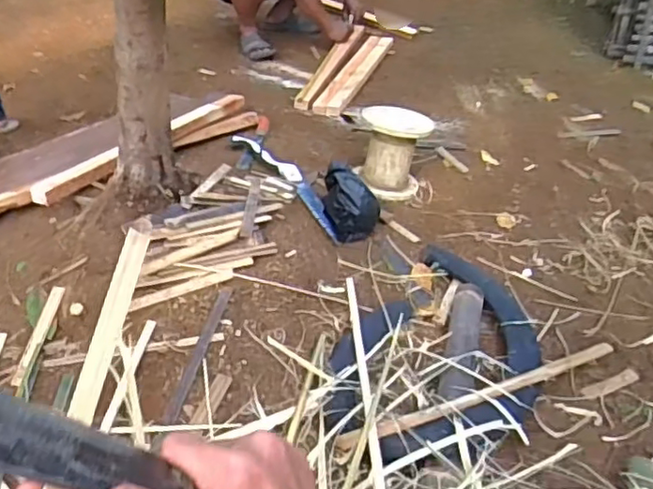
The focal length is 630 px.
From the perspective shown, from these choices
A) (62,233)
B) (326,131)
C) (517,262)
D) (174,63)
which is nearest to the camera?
(62,233)

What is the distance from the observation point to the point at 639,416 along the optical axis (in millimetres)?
1207

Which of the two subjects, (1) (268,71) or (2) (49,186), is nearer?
(2) (49,186)

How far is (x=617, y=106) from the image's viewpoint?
8.615 ft

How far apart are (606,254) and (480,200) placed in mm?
383

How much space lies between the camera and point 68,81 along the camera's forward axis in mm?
2456

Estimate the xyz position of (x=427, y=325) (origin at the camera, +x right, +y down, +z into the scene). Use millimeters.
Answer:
(210, 170, 1339)

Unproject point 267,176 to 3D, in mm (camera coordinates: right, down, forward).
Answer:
(-158, -182, 1691)

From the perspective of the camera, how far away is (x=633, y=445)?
3.764ft

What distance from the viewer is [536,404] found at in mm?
1186

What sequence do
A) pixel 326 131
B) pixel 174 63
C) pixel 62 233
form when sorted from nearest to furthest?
pixel 62 233 → pixel 326 131 → pixel 174 63

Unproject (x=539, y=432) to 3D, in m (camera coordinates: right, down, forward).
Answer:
(0.369, 0.328, 1.126)

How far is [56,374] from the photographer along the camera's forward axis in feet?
3.529

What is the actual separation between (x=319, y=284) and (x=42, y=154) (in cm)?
99.1

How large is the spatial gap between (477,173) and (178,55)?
1476mm

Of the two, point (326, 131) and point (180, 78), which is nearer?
point (326, 131)

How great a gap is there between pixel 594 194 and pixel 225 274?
4.044ft

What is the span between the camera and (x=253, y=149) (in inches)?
72.42

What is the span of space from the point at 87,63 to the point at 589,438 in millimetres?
2388

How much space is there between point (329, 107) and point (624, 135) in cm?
107.3

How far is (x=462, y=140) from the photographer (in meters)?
2.228

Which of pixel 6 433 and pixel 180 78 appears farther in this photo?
pixel 180 78

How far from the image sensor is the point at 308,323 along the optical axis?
4.099 feet
